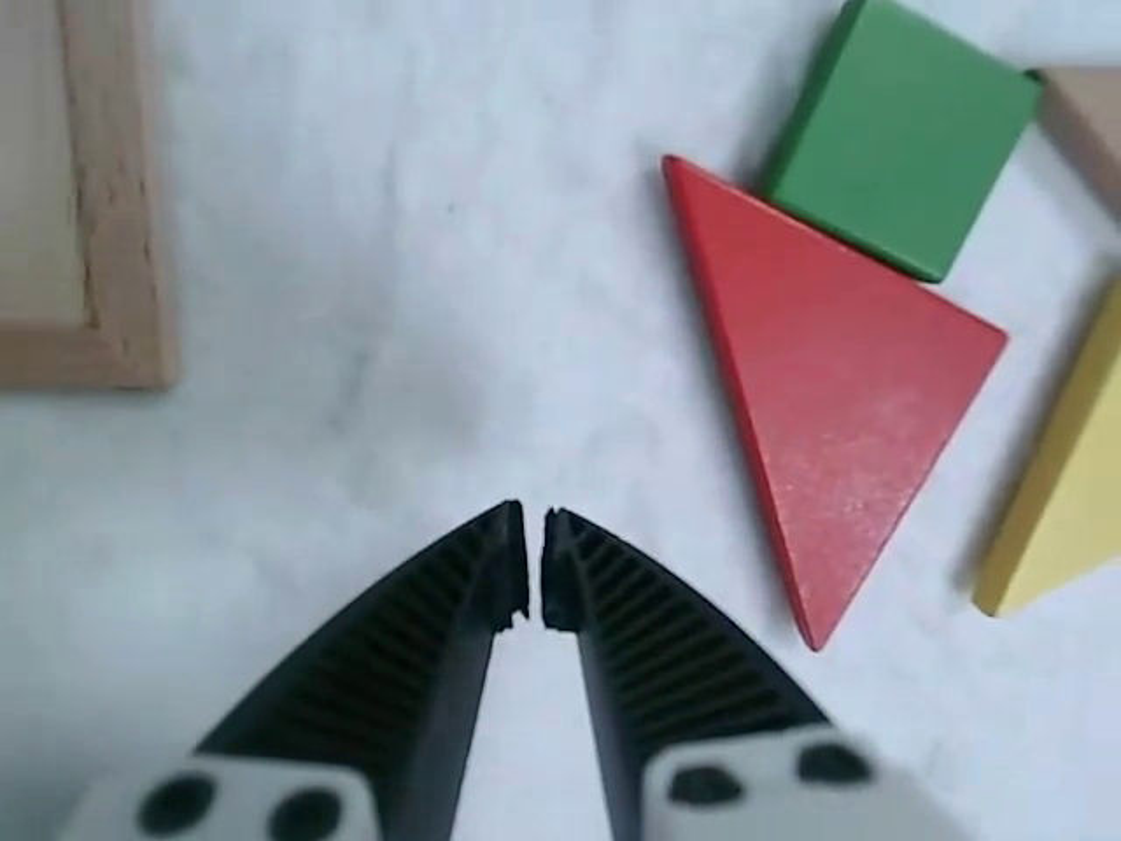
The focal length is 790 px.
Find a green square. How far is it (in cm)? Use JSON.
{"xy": [908, 121], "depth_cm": 12.9}
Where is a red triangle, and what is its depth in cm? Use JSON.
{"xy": [853, 368], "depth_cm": 13.8}
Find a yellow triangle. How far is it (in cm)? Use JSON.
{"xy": [1060, 530], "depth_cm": 15.1}
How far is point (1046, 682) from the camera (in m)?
0.170
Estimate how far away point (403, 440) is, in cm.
14.6
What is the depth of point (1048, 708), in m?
0.171
